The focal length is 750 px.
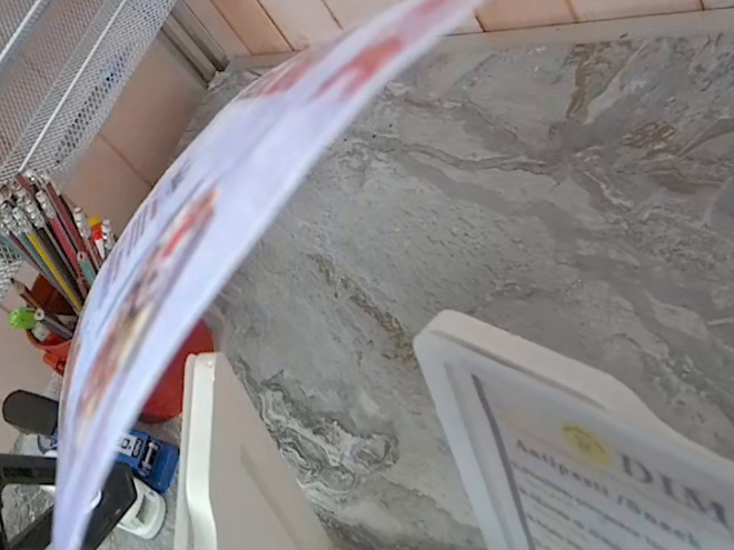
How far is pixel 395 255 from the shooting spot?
0.572 m

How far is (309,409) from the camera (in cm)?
54.0

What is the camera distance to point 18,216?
0.490m

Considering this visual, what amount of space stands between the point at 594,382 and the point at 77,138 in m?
0.475

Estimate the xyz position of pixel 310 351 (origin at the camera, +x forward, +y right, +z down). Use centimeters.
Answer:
(56.3, -4.1, 5.0)

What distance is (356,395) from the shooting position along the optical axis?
0.532 metres

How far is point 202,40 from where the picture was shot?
31.43 inches

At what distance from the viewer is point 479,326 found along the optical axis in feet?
0.870

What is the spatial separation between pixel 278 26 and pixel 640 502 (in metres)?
0.595

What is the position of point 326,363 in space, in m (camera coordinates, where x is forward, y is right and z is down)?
(0.552, -0.030, 0.056)

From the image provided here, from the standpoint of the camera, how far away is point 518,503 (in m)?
0.300

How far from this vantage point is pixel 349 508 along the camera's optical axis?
49.6cm

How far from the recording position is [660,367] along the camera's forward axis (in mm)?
467

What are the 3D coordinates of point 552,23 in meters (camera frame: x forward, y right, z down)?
(0.643, 0.130, -0.179)

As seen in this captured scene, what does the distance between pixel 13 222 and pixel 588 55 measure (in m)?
0.407

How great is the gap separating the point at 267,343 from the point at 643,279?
0.232 metres
